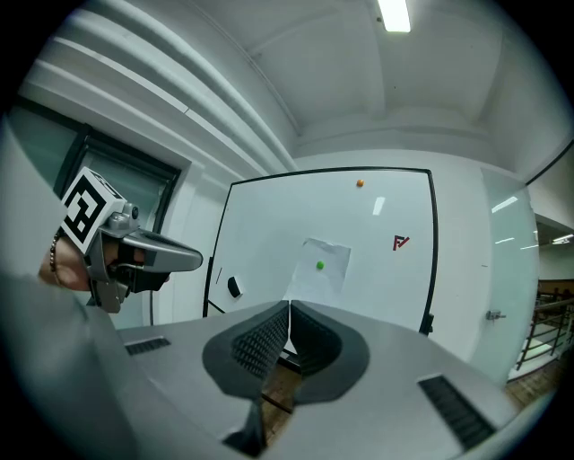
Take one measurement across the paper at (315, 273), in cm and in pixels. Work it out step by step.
Actual span: about 20.5 cm
Edges: (295, 268), (343, 280)
Span in pixels = sqrt((343 - 295)^2 + (280 - 268)^2) = 49 px
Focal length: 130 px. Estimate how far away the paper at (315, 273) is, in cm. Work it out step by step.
Distance = focal length * actual span / span in pixels = 130 * 20.5 / 49 = 54.4 cm
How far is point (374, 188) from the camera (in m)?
0.505
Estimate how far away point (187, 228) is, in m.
0.878
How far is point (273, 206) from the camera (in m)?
0.724
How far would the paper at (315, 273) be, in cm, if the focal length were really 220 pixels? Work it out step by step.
Distance = focal length * actual span / span in pixels = 220 * 20.5 / 49 = 92.0 cm
